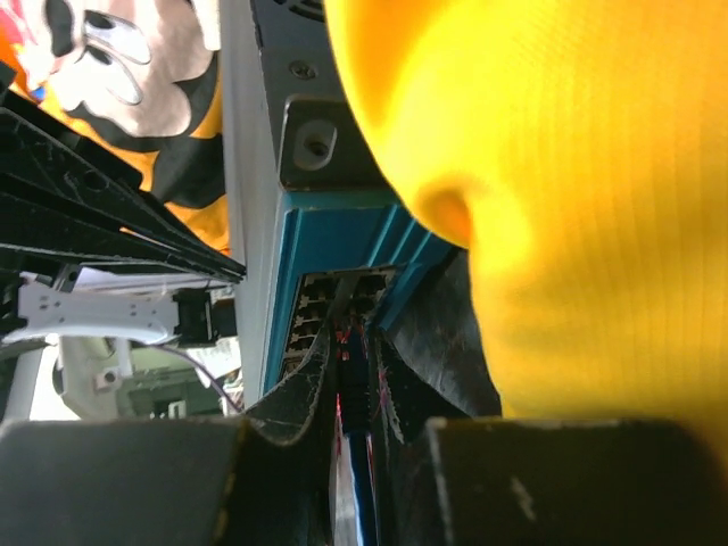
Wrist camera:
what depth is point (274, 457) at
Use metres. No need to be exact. 0.04
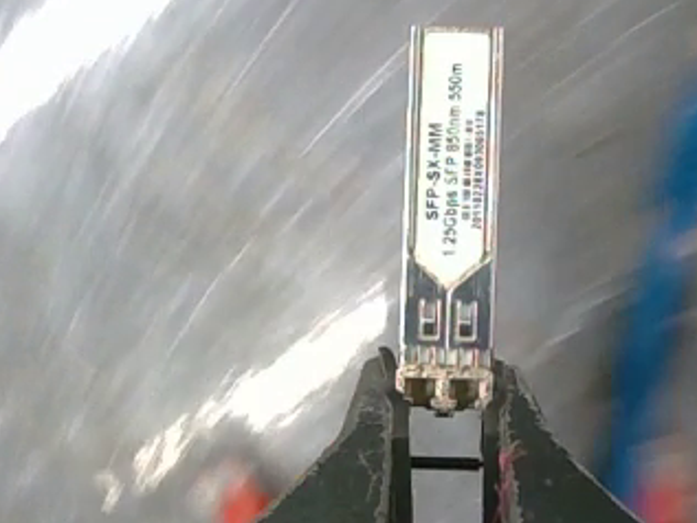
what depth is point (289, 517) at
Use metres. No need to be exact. 0.09
